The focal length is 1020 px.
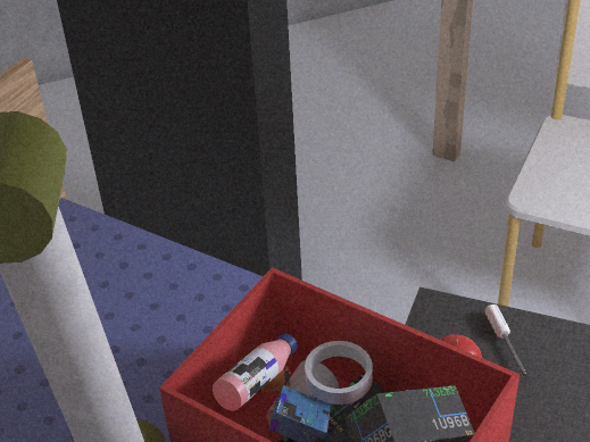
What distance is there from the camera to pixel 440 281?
291.9cm

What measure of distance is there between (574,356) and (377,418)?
479mm

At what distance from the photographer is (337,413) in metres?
1.38

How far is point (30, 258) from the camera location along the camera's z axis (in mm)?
979

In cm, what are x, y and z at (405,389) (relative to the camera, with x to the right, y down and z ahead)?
(15.6, 23.8, 144.4)

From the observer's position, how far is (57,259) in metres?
1.00

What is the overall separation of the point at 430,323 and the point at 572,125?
4.137 feet

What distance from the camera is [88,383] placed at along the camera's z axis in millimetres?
1111

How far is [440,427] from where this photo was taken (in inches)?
47.63

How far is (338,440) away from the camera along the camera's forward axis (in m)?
1.36

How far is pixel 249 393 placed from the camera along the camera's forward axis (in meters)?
1.31

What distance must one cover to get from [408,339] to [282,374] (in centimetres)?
17.8

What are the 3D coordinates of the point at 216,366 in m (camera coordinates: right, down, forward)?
(-0.109, 0.202, 1.407)
